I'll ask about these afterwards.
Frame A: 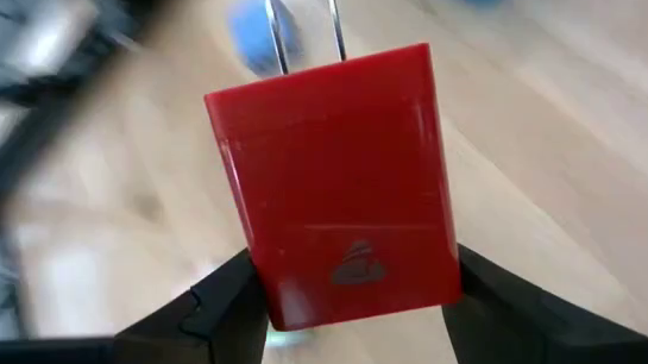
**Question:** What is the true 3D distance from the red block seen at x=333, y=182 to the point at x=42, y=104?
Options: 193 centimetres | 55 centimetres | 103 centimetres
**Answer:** 55 centimetres

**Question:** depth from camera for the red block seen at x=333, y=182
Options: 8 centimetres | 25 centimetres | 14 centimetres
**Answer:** 8 centimetres

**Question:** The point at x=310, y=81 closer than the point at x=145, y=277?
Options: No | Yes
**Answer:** Yes

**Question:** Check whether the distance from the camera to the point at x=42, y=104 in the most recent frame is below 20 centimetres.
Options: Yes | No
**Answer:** No

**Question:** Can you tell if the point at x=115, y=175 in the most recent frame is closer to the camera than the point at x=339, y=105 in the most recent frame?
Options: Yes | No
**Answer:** No

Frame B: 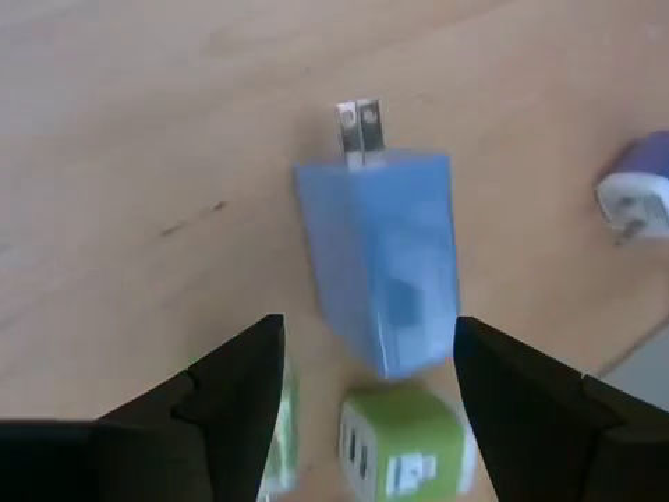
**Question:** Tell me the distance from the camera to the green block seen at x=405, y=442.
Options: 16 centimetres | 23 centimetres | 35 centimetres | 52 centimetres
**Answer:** 16 centimetres

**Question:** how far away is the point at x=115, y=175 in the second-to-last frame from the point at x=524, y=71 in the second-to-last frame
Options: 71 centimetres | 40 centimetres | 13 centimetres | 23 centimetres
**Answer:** 40 centimetres

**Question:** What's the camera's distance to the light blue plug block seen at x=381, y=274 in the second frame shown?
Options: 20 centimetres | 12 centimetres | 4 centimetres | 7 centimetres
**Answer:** 12 centimetres

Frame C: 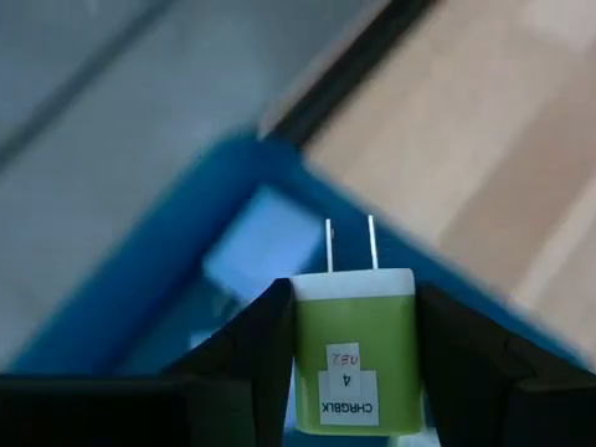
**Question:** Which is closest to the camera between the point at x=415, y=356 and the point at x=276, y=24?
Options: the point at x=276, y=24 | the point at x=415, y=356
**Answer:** the point at x=415, y=356

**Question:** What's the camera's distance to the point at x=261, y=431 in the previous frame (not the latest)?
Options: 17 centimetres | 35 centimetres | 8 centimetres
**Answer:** 8 centimetres

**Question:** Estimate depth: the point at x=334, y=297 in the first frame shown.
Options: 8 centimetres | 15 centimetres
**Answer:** 8 centimetres

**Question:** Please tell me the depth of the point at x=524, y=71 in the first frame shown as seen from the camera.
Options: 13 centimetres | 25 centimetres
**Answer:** 25 centimetres

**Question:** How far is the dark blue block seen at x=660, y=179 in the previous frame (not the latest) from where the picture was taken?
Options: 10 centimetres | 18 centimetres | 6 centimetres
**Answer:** 18 centimetres

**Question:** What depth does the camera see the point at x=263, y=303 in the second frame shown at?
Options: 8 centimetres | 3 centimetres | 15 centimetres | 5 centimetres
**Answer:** 15 centimetres

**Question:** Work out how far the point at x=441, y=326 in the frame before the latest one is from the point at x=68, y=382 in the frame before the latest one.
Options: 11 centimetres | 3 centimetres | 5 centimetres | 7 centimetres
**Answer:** 11 centimetres

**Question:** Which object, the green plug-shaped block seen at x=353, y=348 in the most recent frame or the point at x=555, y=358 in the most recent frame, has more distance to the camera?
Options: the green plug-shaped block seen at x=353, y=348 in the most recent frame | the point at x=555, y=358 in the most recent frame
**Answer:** the green plug-shaped block seen at x=353, y=348 in the most recent frame

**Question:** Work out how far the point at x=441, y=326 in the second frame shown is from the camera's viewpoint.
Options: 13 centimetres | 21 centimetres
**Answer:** 13 centimetres

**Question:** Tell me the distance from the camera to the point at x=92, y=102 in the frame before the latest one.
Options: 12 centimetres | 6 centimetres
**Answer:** 12 centimetres

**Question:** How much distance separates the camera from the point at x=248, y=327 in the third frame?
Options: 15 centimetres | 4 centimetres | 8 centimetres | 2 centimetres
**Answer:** 8 centimetres

